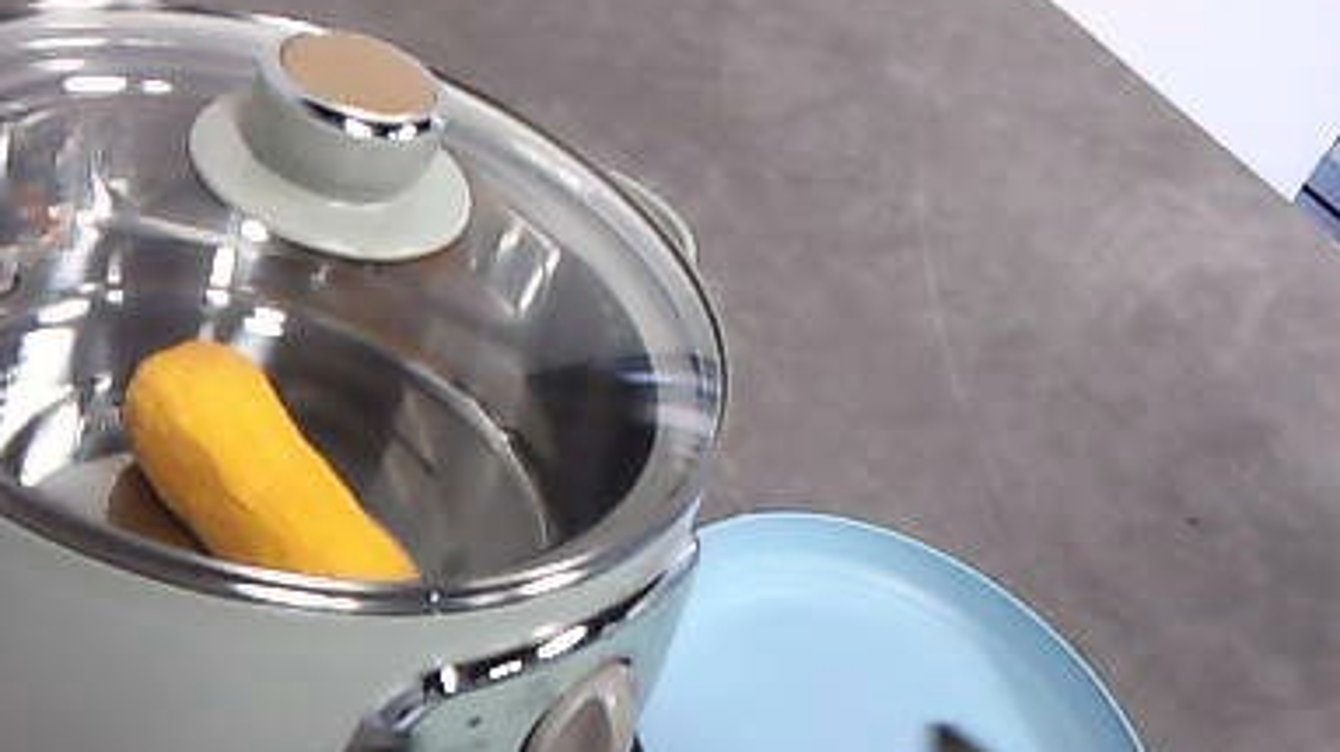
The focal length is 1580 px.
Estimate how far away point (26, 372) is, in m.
0.460
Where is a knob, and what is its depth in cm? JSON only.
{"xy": [579, 746], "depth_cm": 39.8}
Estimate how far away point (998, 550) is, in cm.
66.5
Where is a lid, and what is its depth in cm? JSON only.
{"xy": [50, 194], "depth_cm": 44.7}
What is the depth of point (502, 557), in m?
0.500
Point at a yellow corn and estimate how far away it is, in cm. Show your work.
Pixel: (218, 442)
Opposite edges: (197, 533), (310, 444)
Apparent span = sqrt((310 - 197)^2 + (533 - 444)^2) = 144 px
Real span: about 3.8 cm
Distance = focal length * real span / apparent span = 1580 * 3.8 / 144 = 41.7 cm
